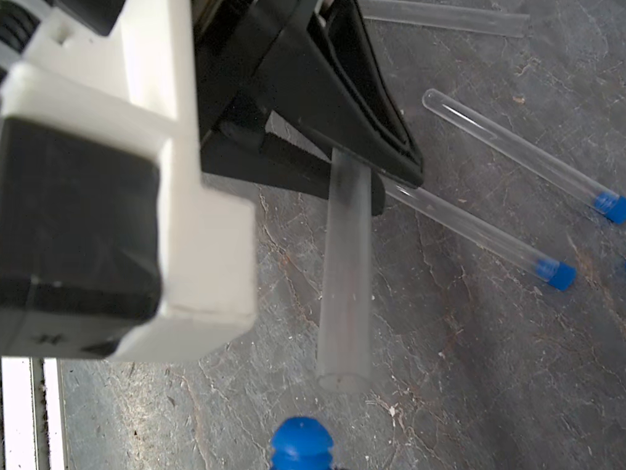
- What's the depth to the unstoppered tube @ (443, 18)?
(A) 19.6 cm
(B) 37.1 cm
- (B)
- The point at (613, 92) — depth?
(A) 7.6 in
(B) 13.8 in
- (B)
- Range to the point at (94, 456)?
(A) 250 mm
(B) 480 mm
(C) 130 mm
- (A)
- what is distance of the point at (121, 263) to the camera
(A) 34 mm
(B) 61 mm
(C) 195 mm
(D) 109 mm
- (B)
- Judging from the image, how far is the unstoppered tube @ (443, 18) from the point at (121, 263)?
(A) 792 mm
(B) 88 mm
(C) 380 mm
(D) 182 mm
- (C)
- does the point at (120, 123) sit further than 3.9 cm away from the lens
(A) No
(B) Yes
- (B)
